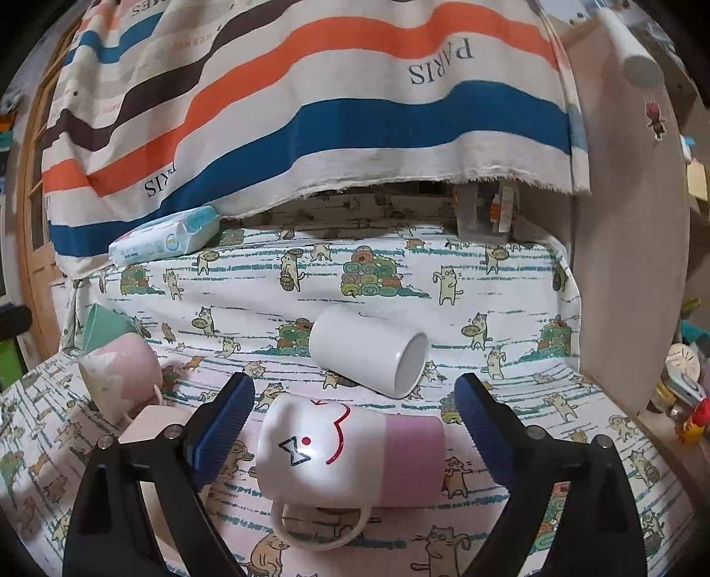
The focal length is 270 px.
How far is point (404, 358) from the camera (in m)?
0.259
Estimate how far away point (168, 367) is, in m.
0.320
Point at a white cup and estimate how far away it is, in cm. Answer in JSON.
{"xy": [368, 349], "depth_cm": 26.8}
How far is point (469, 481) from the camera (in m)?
0.164
